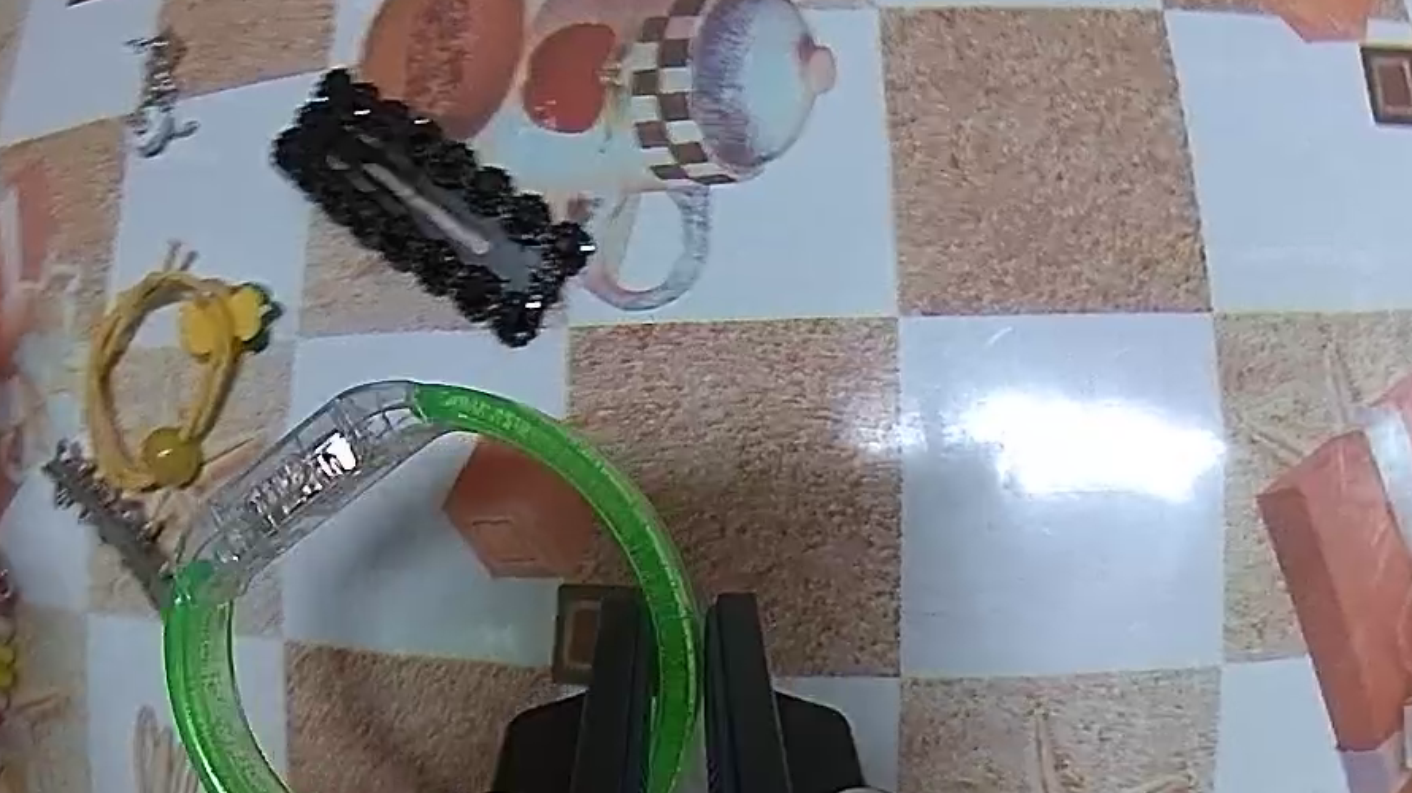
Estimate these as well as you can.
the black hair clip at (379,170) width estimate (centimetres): 2.9
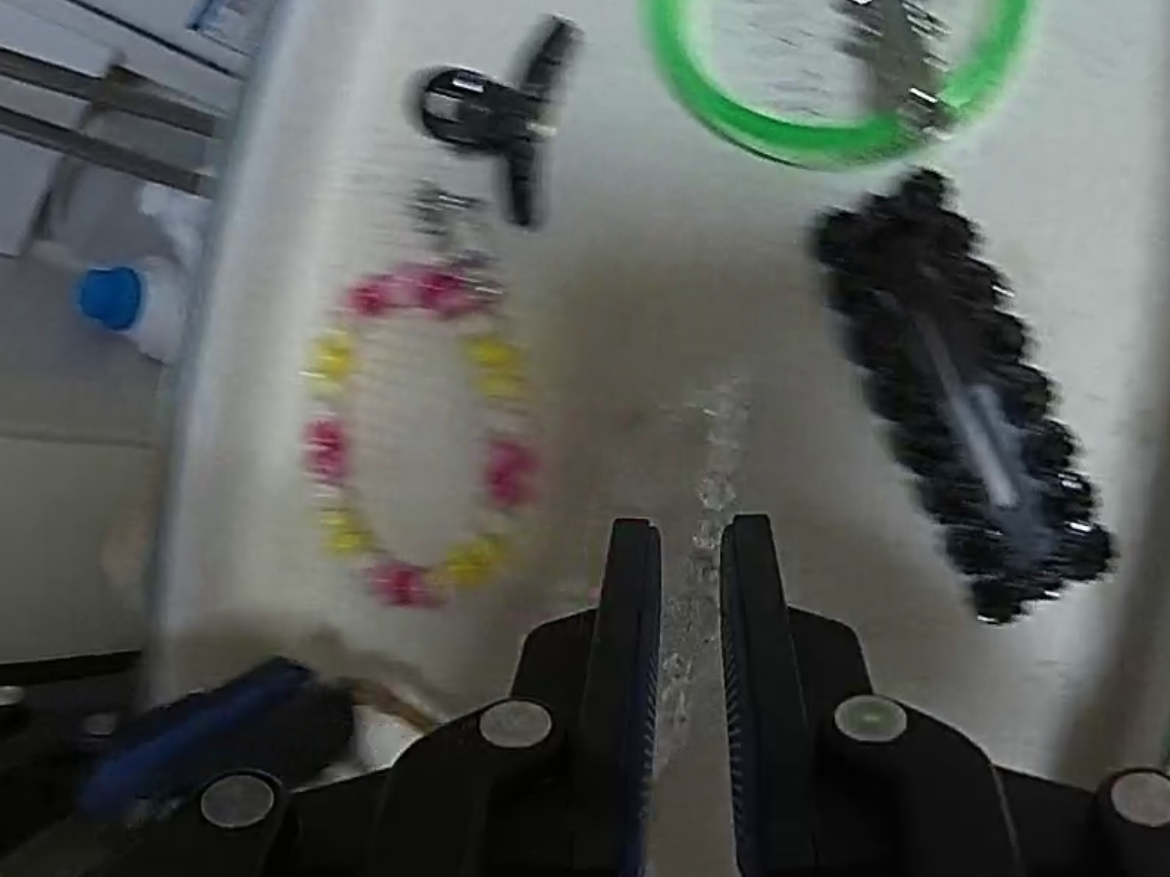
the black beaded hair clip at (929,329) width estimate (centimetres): 2.7
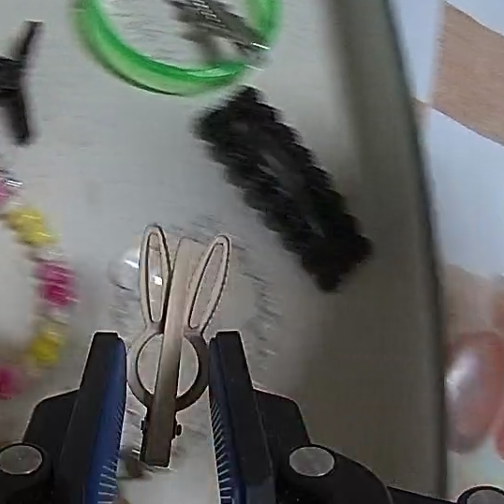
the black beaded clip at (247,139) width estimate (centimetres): 3.0
